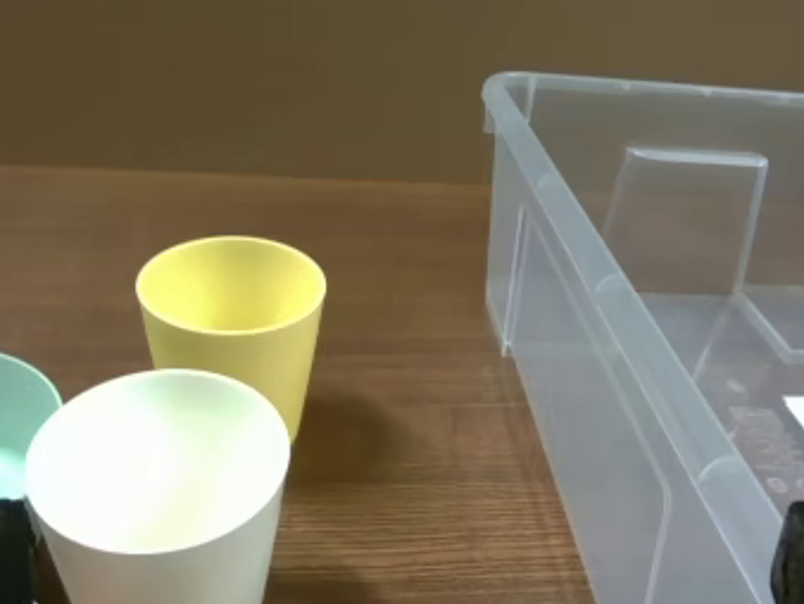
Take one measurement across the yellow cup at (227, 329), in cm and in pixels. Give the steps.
Real span ≈ 6.7 cm
Edge pixels: (144, 314), (315, 346)
Apparent span = √((315 - 144)² + (346 - 314)²) = 174 px
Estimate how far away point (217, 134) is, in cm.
59.8
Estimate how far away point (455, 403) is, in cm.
39.3
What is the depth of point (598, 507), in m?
0.279
